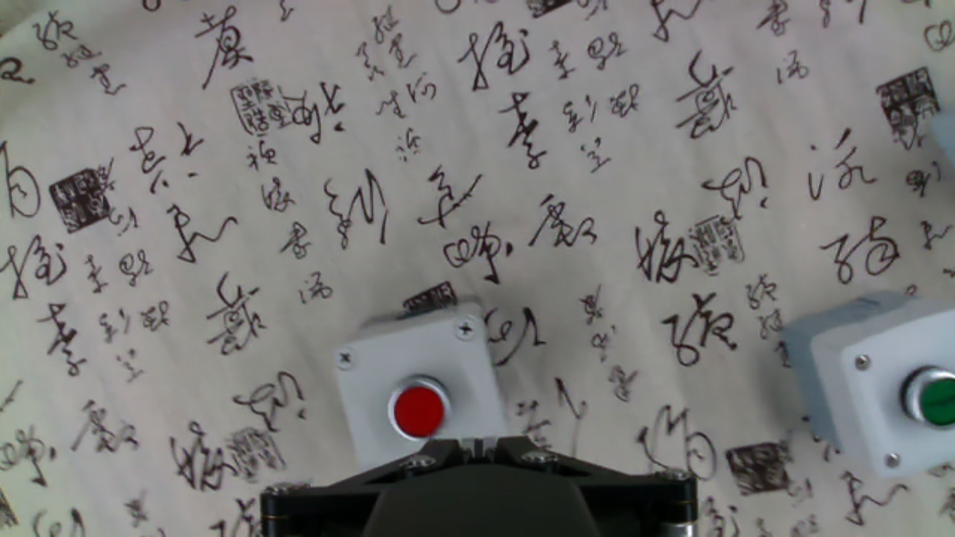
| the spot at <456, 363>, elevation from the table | 8 centimeters. |
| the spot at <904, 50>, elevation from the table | 0 centimeters. |
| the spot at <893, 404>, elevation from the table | 7 centimeters. |
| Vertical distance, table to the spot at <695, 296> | 0 centimeters. |
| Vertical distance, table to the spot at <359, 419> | 8 centimeters. |
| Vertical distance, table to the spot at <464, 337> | 8 centimeters. |
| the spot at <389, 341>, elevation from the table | 8 centimeters. |
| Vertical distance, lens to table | 40 centimeters. |
